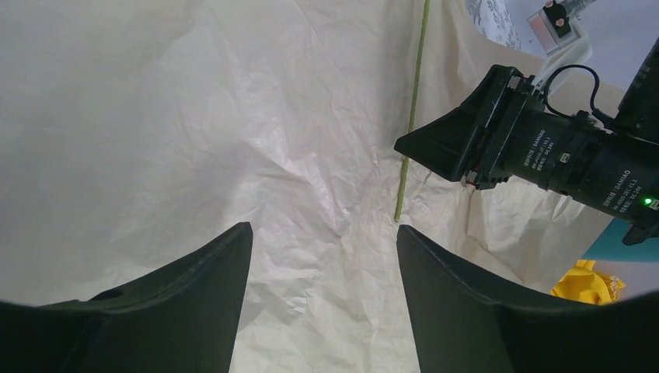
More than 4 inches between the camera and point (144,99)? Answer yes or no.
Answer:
Yes.
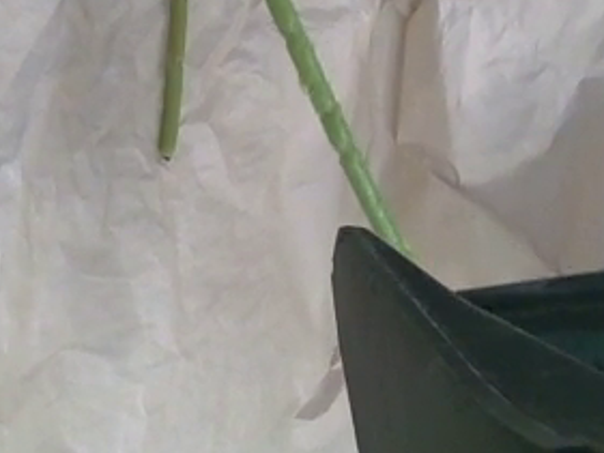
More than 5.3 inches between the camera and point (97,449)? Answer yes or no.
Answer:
Yes.
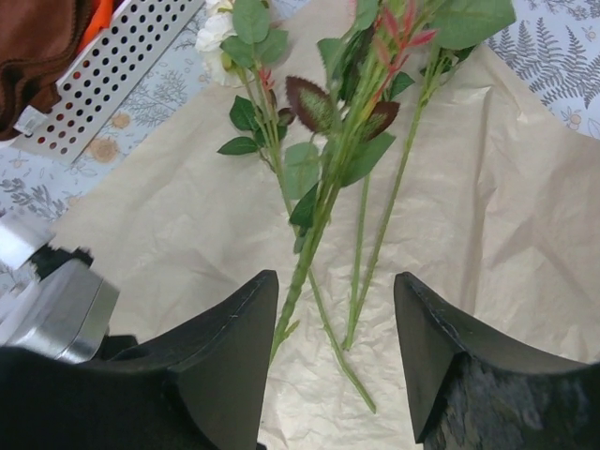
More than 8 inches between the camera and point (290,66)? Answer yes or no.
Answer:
Yes.
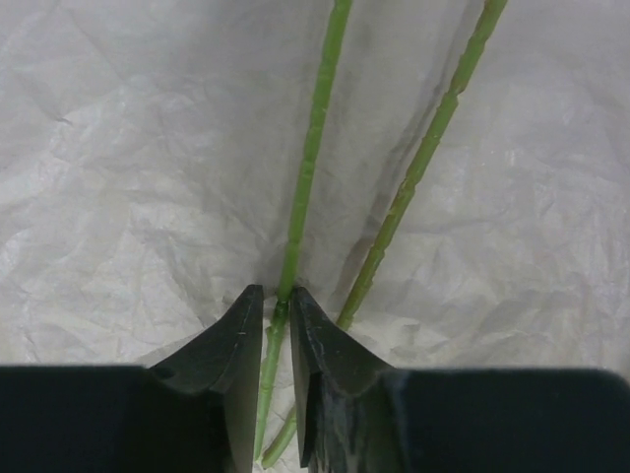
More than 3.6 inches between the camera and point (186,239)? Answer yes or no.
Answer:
Yes.
